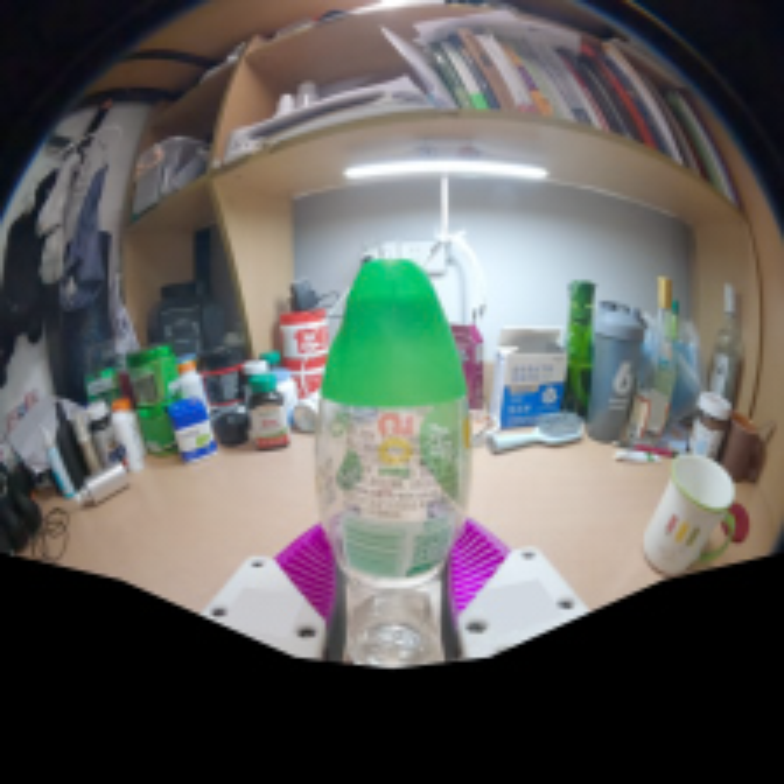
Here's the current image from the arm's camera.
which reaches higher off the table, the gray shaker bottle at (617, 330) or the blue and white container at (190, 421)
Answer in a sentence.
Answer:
The gray shaker bottle is taller.
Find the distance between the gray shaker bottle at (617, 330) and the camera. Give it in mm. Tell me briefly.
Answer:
Estimated at 346 mm.
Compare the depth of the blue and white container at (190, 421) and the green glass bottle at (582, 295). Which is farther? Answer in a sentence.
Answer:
I'd go with the green glass bottle.
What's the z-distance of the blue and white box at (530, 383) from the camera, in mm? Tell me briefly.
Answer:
About 456 mm.
